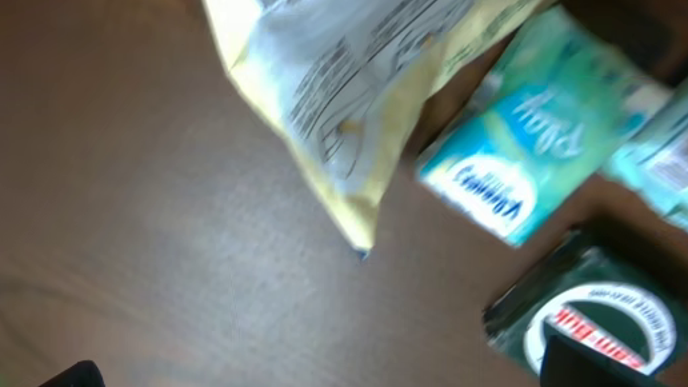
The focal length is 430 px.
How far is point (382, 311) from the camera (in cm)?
22.9
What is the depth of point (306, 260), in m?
0.23
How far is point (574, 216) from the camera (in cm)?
19.1
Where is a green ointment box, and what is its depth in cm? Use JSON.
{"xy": [604, 294], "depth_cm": 17.6}
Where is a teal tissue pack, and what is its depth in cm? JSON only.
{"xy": [563, 102], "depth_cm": 14.7}
